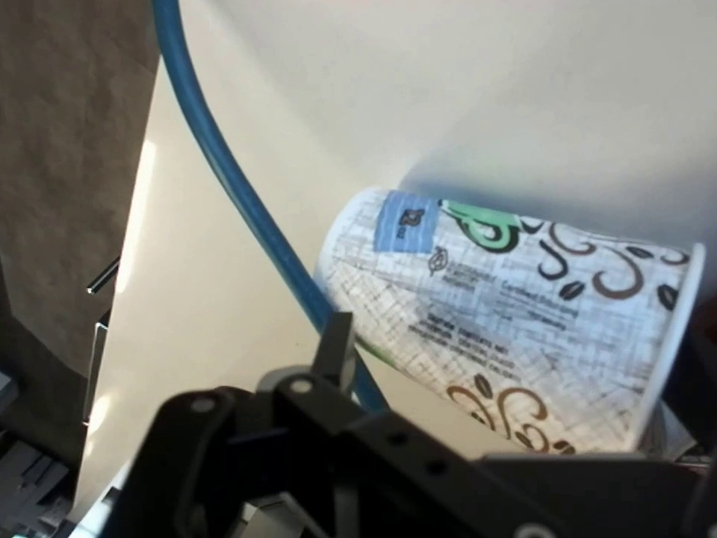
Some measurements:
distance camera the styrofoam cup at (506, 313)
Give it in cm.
15.8 centimeters
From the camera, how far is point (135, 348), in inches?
20.9 inches
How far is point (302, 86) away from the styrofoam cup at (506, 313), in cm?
11.6 centimeters
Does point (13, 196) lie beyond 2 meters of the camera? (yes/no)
yes
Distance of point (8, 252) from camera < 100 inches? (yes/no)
no
